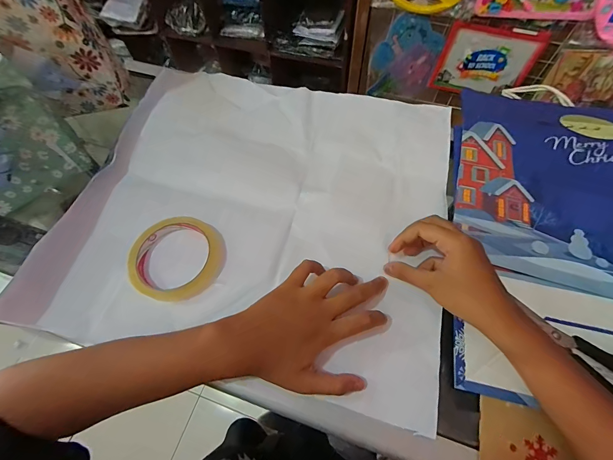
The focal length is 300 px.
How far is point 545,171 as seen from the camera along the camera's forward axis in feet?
1.169

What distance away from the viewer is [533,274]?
303 mm

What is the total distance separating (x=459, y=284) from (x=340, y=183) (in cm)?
18.1

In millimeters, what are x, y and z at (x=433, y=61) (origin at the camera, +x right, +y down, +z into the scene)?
(446, -594, 1049)

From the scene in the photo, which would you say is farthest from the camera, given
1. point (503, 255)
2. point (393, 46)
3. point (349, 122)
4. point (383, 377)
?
point (393, 46)

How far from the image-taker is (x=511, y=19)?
2.863 ft

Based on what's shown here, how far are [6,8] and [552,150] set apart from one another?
641 millimetres

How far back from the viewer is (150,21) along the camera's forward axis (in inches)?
52.87

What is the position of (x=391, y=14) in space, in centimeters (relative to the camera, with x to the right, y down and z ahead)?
(27.7, -70.4, 97.3)

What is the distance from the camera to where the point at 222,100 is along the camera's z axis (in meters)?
0.447

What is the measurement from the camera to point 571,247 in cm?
31.6

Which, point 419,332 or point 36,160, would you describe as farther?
point 36,160

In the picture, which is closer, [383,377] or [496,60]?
[383,377]

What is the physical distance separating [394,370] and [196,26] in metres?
1.564

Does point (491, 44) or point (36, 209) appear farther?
point (491, 44)

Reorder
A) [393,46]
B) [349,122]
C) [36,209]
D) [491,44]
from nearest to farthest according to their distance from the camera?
[349,122] → [36,209] → [491,44] → [393,46]

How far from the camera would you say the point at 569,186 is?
1.133 ft

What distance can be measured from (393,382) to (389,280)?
0.312ft

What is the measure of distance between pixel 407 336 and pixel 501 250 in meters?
0.139

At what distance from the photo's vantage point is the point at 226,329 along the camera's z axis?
249 millimetres

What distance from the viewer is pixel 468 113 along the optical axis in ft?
1.391

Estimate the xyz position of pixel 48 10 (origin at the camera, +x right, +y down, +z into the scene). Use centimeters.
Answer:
(-28.0, -23.8, 32.3)

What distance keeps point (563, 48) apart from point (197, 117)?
42.47 inches
